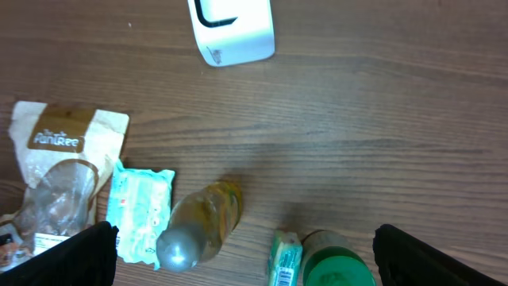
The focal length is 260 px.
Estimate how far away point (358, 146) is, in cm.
32.2
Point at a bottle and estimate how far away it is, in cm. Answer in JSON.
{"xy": [207, 213], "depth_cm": 20.9}
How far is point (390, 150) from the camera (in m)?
0.318
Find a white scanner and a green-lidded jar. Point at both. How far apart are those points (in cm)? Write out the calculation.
White scanner: at (232, 22), depth ≈ 28.1 cm
Green-lidded jar: at (334, 267), depth ≈ 23.8 cm
Offset in the image plane ≈ 26.6 cm
Depth offset = 28.1 - 23.8 = 4.3 cm
Straight-line distance = √(offset in the image plane² + depth offset²) = √(26.6² + 4.3²) = 26.9 cm
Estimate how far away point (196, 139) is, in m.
0.344
